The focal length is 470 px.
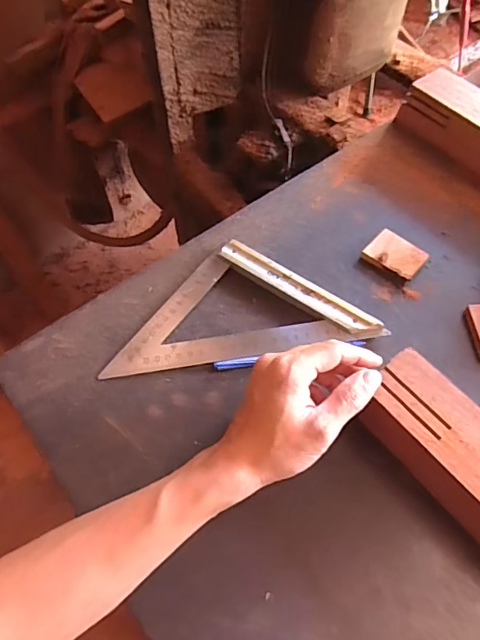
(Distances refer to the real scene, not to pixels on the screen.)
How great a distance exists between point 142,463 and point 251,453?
109mm

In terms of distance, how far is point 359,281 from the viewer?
0.478 m

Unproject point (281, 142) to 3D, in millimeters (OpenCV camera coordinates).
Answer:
(58, -250, 665)

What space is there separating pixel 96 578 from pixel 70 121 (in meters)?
0.999

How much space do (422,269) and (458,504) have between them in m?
0.229

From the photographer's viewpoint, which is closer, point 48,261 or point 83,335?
point 83,335

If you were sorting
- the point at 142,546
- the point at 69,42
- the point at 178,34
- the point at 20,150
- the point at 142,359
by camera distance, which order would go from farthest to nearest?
the point at 20,150 → the point at 69,42 → the point at 178,34 → the point at 142,359 → the point at 142,546

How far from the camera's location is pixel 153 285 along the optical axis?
47.7 cm

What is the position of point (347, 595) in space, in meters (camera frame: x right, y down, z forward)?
(0.077, 0.197, 0.337)

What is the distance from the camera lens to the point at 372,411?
38.5 cm

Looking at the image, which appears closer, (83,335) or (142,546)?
(142,546)

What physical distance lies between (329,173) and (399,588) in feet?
1.391

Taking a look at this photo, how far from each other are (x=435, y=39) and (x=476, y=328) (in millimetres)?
1468

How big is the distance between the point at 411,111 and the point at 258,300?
31.4 cm

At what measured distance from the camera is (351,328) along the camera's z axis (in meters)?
0.436

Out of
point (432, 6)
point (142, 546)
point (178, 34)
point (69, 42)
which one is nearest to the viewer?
point (142, 546)

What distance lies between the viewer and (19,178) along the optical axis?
1.251 metres

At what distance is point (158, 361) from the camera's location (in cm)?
43.0

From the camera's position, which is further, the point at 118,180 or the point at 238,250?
the point at 118,180

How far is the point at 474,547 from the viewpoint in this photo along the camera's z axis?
1.156 feet

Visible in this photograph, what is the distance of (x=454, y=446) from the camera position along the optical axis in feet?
1.105

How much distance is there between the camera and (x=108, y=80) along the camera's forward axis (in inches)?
35.92

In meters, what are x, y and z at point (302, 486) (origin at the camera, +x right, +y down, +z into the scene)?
(0.049, 0.130, 0.368)
